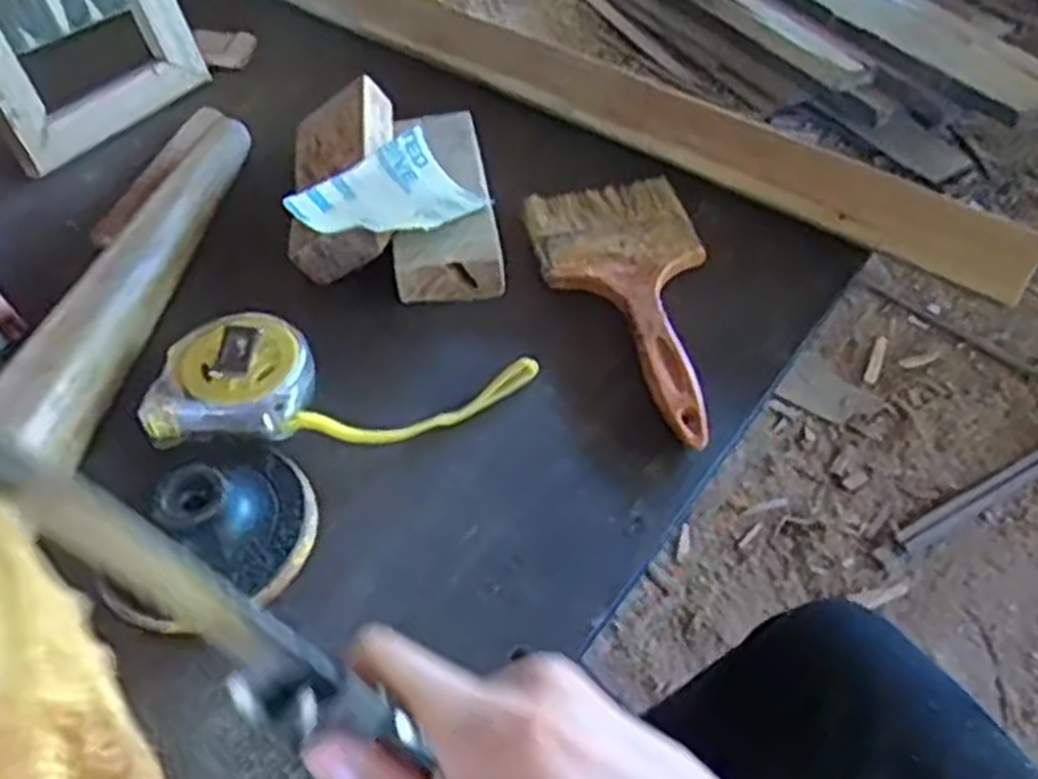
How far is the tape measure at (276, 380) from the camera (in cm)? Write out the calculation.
Edges: (154, 380), (538, 375)
Actual size ~ 18.5 cm
Apparent size = sqrt((538 - 154)**2 + (380 - 375)**2) = 384 px
Focal length ~ 920 px
Distance = focal length * actual size / apparent size = 920 * 18.5 / 384 = 44.3 cm
